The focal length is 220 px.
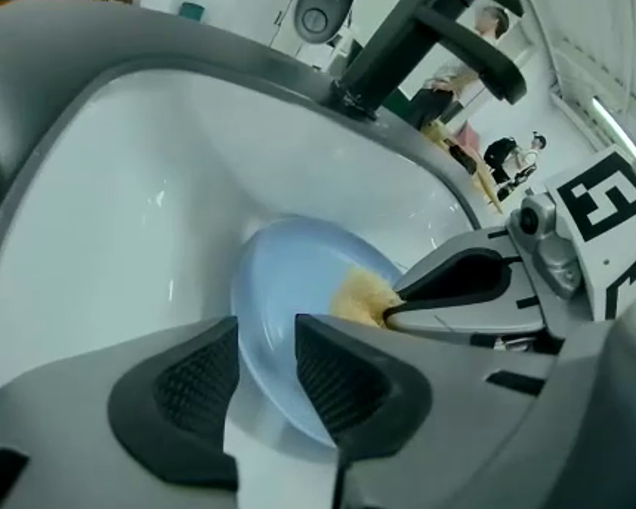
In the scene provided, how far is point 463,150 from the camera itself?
2413mm

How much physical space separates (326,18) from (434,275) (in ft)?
4.885

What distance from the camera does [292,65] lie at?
181 mm

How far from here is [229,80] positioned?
129 mm

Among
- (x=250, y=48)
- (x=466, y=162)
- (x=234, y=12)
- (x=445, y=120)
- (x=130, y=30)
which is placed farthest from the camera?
(x=445, y=120)

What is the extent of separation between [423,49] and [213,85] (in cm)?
21.1

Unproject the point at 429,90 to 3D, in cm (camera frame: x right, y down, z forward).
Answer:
(86.4, -110.1, 131.5)

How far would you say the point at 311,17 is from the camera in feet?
2.779

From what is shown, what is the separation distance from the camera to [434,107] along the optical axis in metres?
1.361

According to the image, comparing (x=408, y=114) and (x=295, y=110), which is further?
(x=408, y=114)

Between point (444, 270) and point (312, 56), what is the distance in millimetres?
2205

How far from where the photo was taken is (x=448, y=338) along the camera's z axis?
0.143 metres

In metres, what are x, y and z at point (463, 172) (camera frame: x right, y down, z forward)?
(0.325, -0.162, 0.446)

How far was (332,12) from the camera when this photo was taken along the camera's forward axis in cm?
82.7

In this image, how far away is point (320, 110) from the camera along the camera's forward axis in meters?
0.179

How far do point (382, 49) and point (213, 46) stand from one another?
0.531 ft

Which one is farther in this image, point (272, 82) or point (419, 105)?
point (419, 105)
